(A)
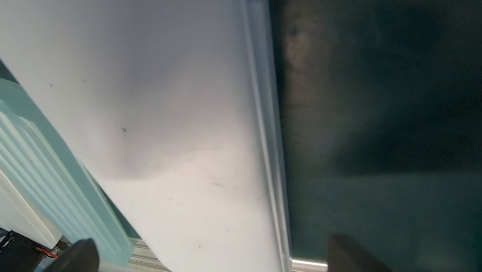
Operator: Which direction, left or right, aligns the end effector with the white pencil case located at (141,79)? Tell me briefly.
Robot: Looks like left.
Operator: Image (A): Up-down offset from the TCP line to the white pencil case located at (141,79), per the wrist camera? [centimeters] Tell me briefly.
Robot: I'd say 6.5 cm up.
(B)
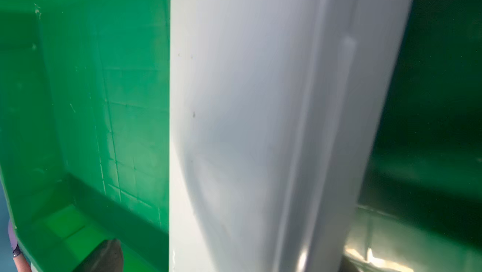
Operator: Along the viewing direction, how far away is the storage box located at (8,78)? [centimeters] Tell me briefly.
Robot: Depth: 24.3 cm.
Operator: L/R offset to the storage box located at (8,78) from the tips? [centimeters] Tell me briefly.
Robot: That's 19.8 cm to the left.
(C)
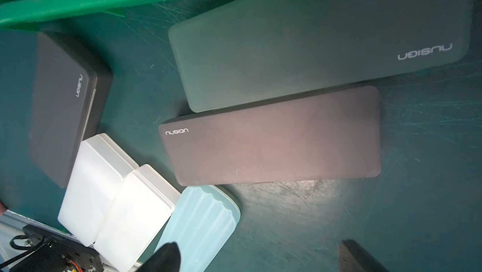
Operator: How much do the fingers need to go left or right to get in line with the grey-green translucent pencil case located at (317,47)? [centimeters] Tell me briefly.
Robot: Close to 4.2 cm to the right.
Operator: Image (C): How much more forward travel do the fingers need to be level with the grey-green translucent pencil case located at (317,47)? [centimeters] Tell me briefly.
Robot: Around 8.8 cm forward.
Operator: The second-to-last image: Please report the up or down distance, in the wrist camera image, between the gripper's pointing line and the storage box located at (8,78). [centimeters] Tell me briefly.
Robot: Target offset 1.2 cm up.
